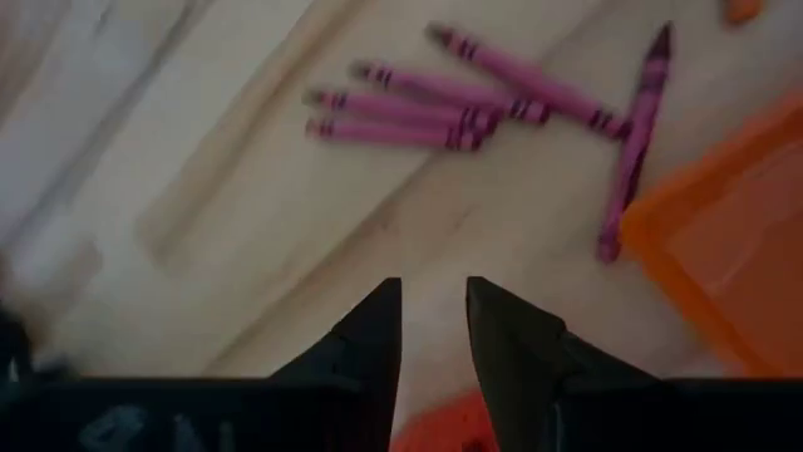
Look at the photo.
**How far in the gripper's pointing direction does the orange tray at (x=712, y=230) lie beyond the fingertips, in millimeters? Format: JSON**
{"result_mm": 54}

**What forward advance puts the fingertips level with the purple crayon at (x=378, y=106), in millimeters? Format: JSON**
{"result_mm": 95}

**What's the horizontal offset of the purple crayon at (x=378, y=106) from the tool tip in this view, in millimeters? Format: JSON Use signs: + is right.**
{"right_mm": -22}

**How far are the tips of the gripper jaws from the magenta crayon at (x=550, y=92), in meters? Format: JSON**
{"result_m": 0.105}

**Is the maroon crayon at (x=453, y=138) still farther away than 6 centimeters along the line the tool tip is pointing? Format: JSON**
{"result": true}

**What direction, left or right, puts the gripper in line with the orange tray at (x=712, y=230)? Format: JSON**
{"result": "right"}

